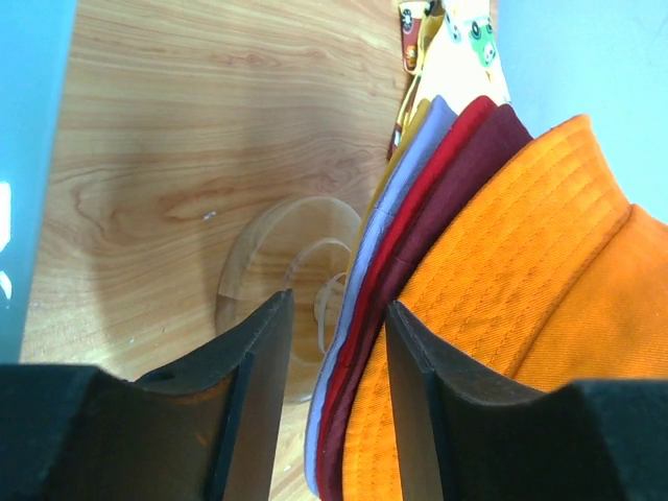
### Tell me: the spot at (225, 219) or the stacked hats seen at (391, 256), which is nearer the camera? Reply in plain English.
The stacked hats seen at (391, 256) is in front.

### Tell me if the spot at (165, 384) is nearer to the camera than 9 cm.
Yes.

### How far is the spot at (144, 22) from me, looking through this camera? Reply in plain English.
Roughly 19.6 cm.

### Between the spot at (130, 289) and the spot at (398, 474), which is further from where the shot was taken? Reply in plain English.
That would be the spot at (130, 289).

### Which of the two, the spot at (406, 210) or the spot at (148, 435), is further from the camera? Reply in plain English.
I think the spot at (406, 210).

